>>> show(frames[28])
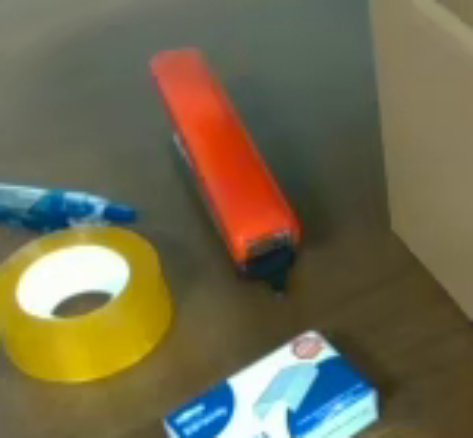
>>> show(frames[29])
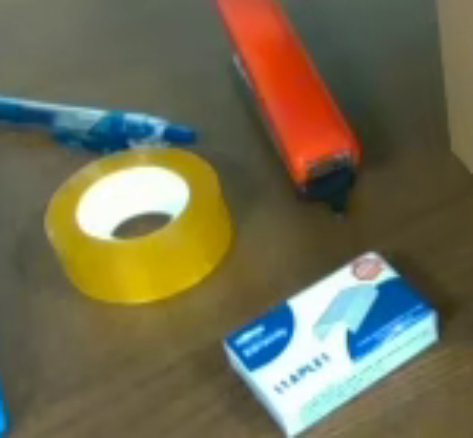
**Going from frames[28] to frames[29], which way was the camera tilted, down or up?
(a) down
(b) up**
a

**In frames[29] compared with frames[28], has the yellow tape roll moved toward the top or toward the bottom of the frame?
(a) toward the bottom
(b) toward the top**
b

